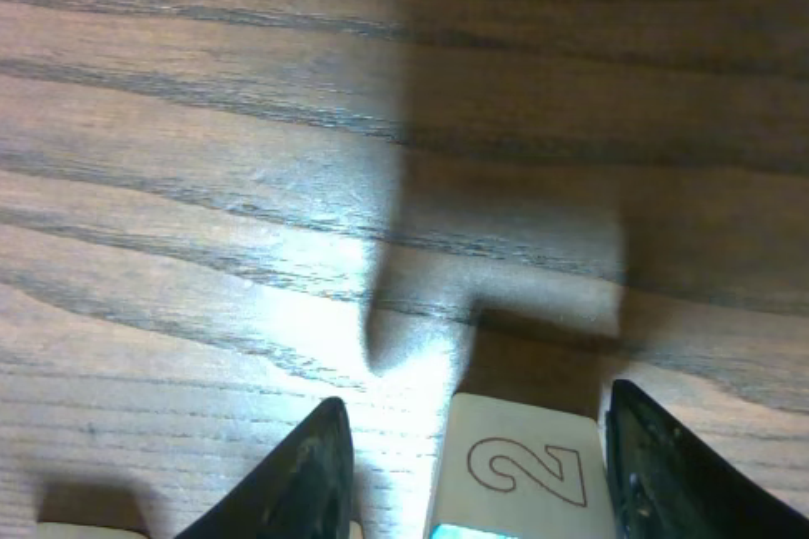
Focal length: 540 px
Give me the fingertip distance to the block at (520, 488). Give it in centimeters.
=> Around 1.3 cm
